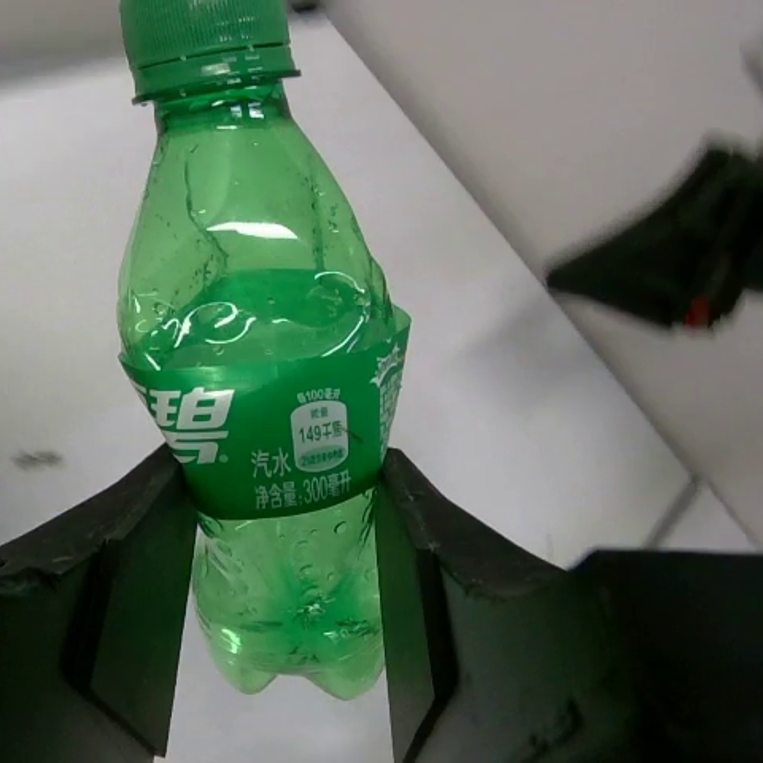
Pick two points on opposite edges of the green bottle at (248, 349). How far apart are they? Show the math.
Actual span ≈ 5.4 cm
Edge pixels: (124, 349), (404, 349)
Span in pixels = 404 - 124 = 280 px
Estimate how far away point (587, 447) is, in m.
0.646
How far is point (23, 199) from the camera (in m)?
0.508
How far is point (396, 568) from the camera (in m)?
0.103
